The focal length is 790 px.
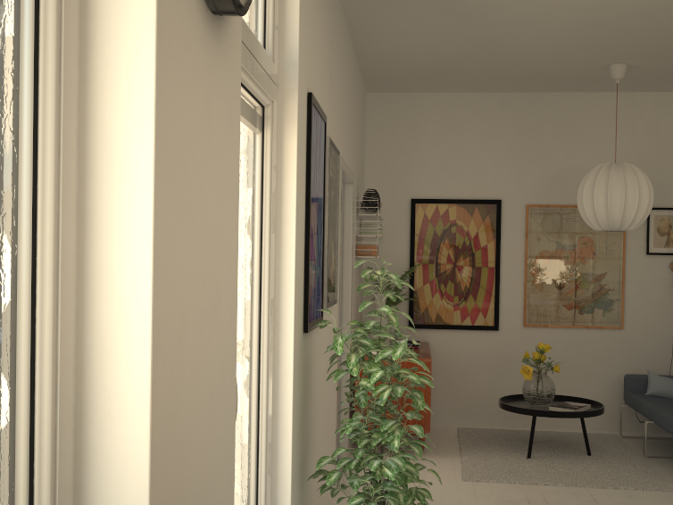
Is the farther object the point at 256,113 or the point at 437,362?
the point at 437,362

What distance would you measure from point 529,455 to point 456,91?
10.2 feet

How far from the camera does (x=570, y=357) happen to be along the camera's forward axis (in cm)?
678

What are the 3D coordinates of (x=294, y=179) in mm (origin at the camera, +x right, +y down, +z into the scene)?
(-163, -279, 3059)

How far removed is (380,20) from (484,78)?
1738mm

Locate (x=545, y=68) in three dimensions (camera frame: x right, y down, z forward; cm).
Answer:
(158, -139, 601)

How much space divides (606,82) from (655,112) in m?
0.64

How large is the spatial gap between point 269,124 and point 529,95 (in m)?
4.40

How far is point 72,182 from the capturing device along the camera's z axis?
4.59 feet

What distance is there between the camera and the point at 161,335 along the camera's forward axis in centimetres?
145

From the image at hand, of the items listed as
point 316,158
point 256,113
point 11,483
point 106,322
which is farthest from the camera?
point 316,158

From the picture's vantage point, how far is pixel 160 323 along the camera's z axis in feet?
4.75

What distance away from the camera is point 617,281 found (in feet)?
22.1

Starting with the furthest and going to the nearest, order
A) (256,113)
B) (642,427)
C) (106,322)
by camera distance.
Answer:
(642,427), (256,113), (106,322)

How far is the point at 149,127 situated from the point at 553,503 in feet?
13.1

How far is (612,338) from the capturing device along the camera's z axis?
22.1 ft

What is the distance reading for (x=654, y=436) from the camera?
654 cm

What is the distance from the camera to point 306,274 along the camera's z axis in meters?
3.29

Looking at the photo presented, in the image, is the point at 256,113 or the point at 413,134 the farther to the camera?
the point at 413,134

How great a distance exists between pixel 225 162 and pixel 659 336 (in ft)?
18.8

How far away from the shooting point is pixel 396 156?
6.95 meters

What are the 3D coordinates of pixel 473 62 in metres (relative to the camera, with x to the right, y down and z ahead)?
(1.01, -1.40, 5.87)

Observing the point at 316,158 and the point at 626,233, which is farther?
the point at 626,233
